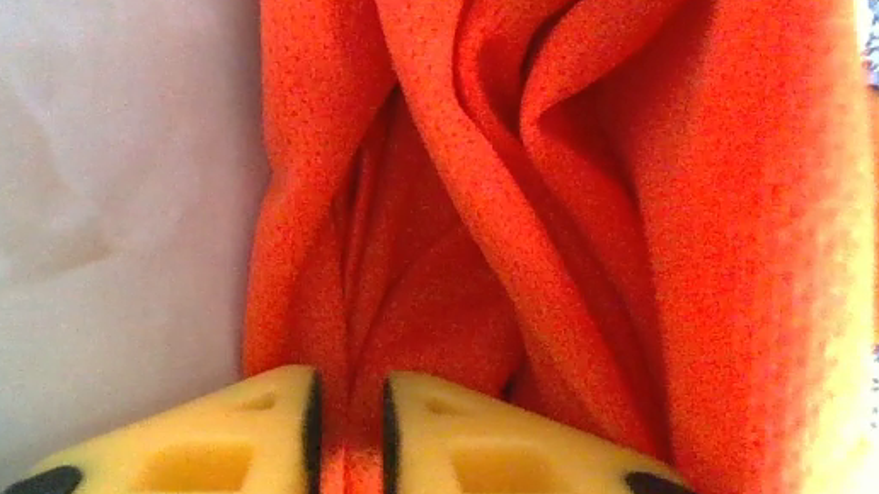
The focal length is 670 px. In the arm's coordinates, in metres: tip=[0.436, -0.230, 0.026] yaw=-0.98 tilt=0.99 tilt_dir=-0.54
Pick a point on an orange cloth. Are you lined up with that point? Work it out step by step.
Orange cloth: pixel (569, 130)
Spot straight below the gripper: (350, 401)
Error right in the image ≈ 0.013 m
Error up in the image ≈ 0.039 m
Image right, in the arm's axes = (cos(yaw), sin(yaw)) = (cos(-0.98), sin(-0.98)) = (0.557, -0.830)
Image up, in the arm's axes = (-sin(yaw), cos(yaw)) = (0.830, 0.557)
Move = error right * image right + error up * image up = 0.013 * (0.557, -0.830) + 0.039 * (0.830, 0.557) = (0.040, 0.011) m
Target = tip + move = (0.436, -0.230) + (0.040, 0.011) = (0.476, -0.219) m
Length of the move = sqrt(0.040^2 + 0.011^2) = 0.041 m
Lined up (within 0.02 m)? 0.041 >= 0.02, so no
